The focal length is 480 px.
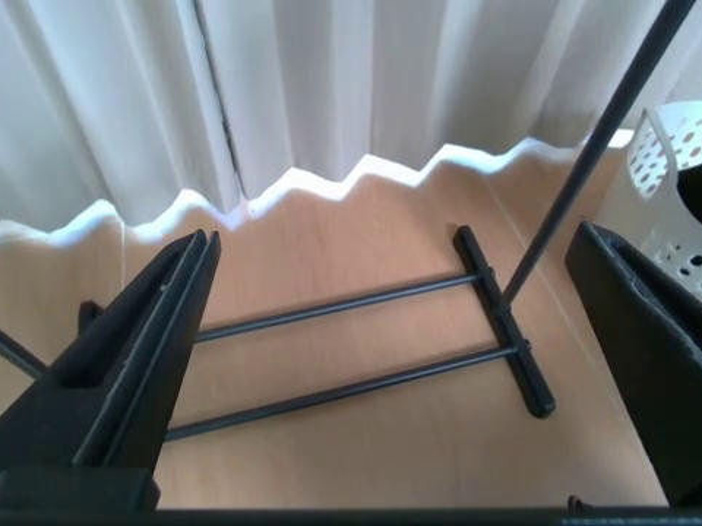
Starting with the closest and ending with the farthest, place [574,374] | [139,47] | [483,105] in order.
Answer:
[139,47] → [574,374] → [483,105]

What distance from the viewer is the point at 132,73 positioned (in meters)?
0.764

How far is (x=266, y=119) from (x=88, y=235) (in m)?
0.470

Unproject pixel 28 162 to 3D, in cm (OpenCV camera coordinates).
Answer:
(-55.4, -17.2, 82.0)

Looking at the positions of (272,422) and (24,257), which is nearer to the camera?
(272,422)

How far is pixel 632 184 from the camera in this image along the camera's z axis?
0.736 meters

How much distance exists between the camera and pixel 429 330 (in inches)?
36.02

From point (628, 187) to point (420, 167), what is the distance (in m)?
0.442

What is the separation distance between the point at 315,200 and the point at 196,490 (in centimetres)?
62.6

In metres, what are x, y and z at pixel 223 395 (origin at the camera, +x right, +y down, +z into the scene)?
(-0.225, 0.232, 0.839)

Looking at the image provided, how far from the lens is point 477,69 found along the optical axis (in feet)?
3.084

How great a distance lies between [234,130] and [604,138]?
0.591 metres

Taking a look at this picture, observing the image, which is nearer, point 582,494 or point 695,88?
point 582,494

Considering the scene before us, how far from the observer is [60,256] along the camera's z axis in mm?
987

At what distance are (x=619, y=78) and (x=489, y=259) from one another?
0.480 meters

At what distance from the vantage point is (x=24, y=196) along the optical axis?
0.855m

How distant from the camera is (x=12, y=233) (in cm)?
97.8

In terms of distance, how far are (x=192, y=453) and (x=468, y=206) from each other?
2.486 feet

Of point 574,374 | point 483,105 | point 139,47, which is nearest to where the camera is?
point 139,47

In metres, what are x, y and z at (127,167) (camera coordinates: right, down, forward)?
(-0.404, -0.174, 0.865)

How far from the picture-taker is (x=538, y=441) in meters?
0.802

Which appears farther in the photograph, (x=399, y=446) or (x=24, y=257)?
(x=24, y=257)

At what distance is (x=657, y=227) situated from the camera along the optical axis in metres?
0.707
